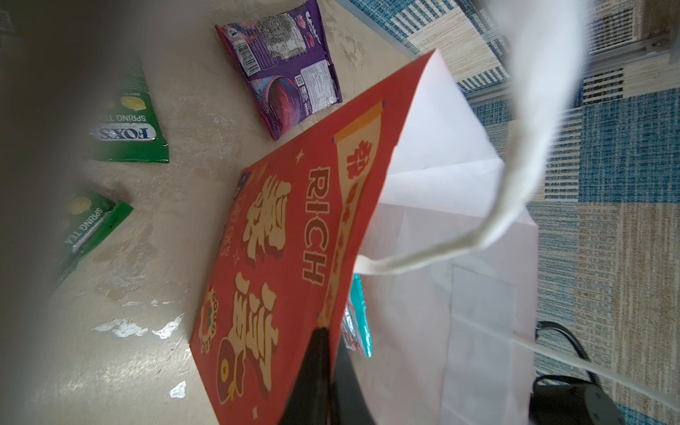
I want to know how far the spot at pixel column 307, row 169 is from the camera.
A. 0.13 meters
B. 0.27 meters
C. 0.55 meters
A.
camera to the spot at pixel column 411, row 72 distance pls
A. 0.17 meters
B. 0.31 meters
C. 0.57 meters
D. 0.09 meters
D.
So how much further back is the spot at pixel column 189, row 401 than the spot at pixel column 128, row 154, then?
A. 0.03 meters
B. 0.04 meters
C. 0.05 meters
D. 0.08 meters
C.
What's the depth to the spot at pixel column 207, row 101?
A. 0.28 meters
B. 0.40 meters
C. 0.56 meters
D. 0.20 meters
A.
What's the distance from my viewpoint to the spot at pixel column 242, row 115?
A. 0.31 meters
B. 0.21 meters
A.
